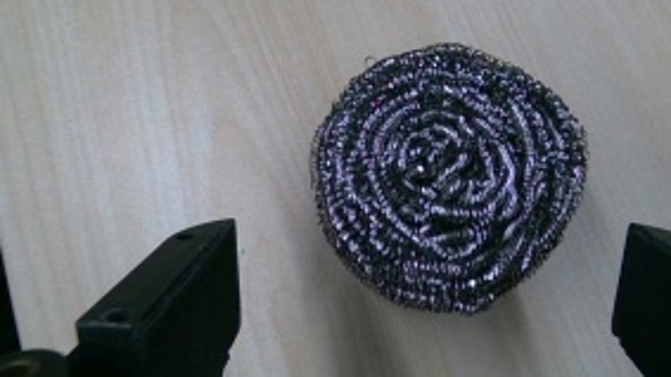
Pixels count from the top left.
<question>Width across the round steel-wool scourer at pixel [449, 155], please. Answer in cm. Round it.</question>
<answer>My estimate is 5 cm.</answer>
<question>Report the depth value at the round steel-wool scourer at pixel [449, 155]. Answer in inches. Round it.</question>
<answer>Somewhere near 4 in.</answer>
